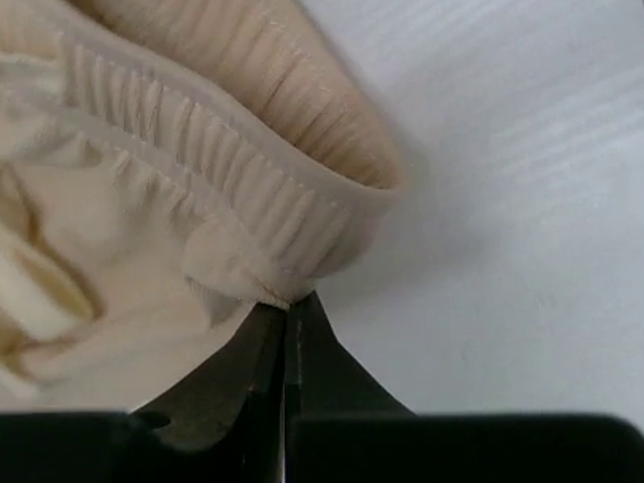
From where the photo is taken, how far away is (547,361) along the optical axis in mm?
173

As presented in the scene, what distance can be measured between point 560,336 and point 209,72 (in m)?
0.113

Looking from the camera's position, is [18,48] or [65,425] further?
[18,48]

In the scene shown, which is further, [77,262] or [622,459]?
[77,262]

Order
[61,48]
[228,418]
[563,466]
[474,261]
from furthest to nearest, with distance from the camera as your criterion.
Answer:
1. [474,261]
2. [61,48]
3. [228,418]
4. [563,466]

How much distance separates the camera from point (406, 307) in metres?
0.173

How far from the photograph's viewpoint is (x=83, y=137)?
0.147 metres

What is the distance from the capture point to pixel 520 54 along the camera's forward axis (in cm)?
13.8

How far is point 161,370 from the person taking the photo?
17.7 cm

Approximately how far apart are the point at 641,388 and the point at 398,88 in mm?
106

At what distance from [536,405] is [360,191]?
3.47 inches

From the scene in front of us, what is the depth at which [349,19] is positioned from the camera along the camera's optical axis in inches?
5.55

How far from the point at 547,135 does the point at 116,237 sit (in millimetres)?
108

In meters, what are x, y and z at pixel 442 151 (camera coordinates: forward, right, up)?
(0.151, 0.029, 0.022)

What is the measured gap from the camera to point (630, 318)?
163 millimetres

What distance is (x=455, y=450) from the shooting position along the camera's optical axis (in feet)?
0.107

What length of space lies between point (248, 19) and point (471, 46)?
51 millimetres

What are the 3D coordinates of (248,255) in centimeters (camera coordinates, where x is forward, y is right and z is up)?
(14.5, -1.7, -0.3)

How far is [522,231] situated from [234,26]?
85 mm

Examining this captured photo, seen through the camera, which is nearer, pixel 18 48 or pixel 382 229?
pixel 18 48

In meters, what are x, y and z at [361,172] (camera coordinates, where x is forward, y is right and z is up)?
(0.150, 0.009, 0.017)

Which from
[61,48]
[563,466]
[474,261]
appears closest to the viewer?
[563,466]

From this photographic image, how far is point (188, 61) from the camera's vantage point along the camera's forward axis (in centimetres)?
14.4
